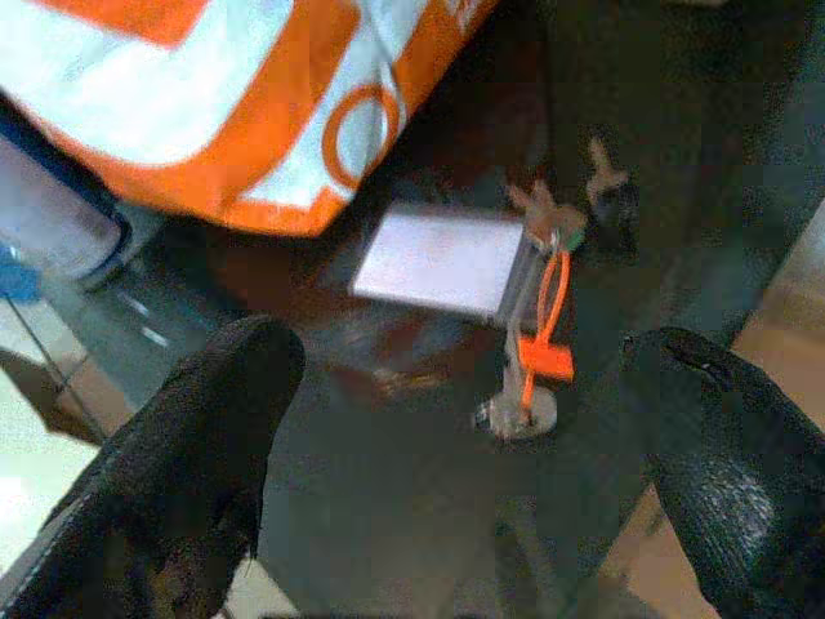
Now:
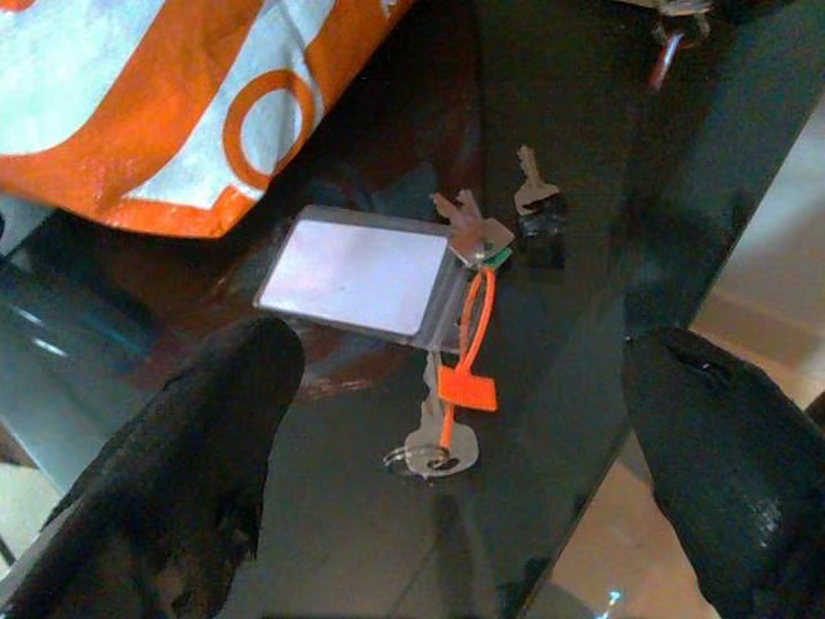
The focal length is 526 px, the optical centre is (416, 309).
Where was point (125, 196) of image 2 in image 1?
[240, 197]
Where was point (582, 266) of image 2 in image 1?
[652, 247]
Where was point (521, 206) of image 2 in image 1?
[593, 195]
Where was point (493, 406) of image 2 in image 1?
[570, 374]
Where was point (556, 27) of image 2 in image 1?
[622, 29]
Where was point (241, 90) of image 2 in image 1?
[338, 103]
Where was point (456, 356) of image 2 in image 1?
[535, 329]
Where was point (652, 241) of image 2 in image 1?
[723, 222]
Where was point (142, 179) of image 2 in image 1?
[254, 182]
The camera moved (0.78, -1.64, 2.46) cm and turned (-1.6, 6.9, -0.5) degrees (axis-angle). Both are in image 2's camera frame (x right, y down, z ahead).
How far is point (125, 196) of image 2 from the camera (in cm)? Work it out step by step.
In image 1: (240, 197)
Lens distortion: small
With the camera's turn undone = (240, 197) rotated by (1.6, -6.9, 0.5) degrees = (166, 174)
Disparity in x = 166 - 125 = 41 px
Pixels from centre = 166 - 416 = -250 px
Depth = (focal length · move right - pixels from centre · move ahead) / disparity = (526 · 0.78 - (-250) · 2.46) / 41 = (410.28 - (-615)) / 41 = 1025.28 / 41 = 25.0 cm
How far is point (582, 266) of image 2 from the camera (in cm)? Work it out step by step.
In image 1: (652, 247)
Lens distortion: small
With the camera's turn undone = (652, 247) rotated by (1.6, -6.9, 0.5) degrees = (581, 237)
Disparity in y = 237 - 266 = -29 px
Pixels from centre = 237 - 309 = -72 px
Depth = (focal length · move down - pixels from centre · move ahead) / disparity = (526 · (-1.64) - (-72) · 2.46) / (-29) = (-862.64 - (-177.12)) / (-29) = -685.52 / (-29) = 23.6 cm
